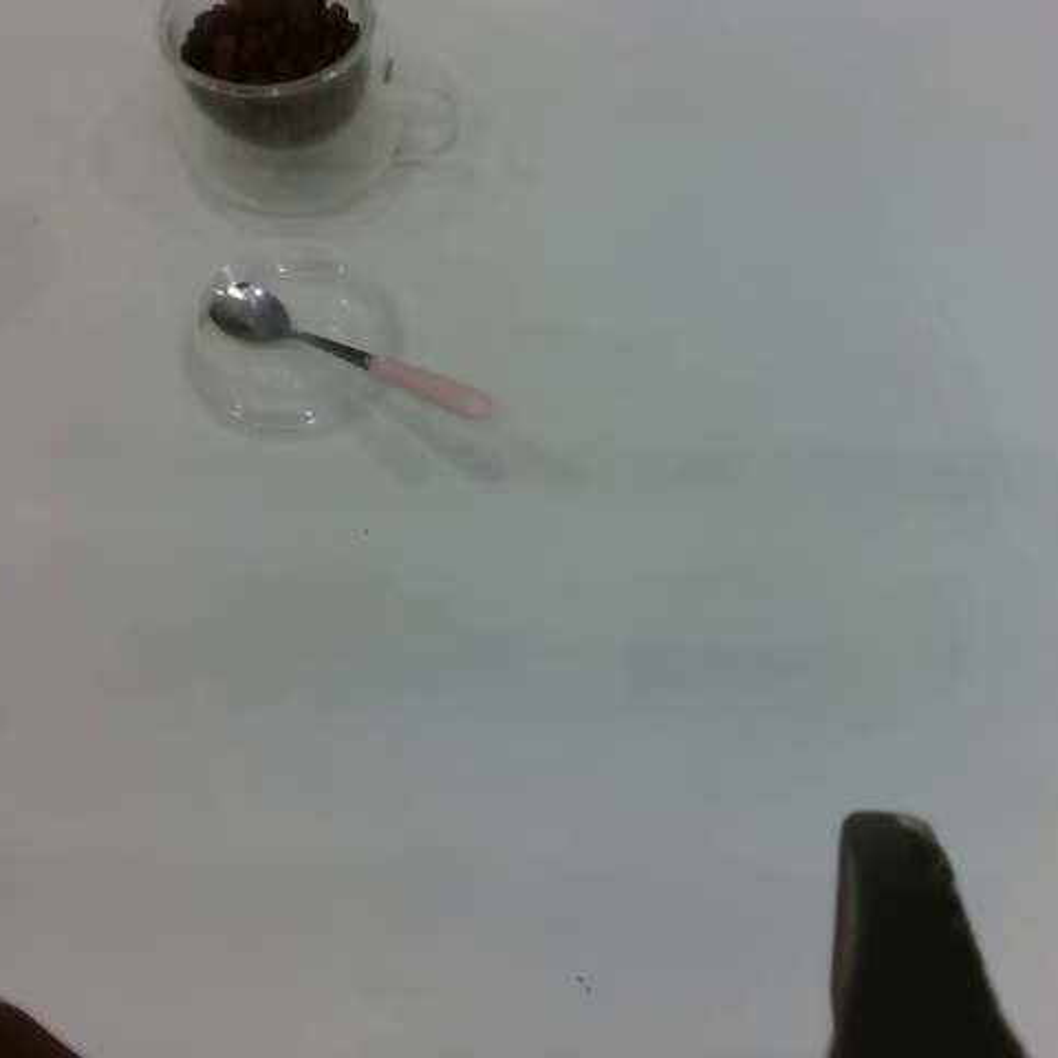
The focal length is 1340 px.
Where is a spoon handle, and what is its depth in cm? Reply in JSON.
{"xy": [461, 397], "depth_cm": 53.9}
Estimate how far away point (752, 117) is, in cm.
62.8
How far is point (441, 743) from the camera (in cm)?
48.2
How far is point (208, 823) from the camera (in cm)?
46.5
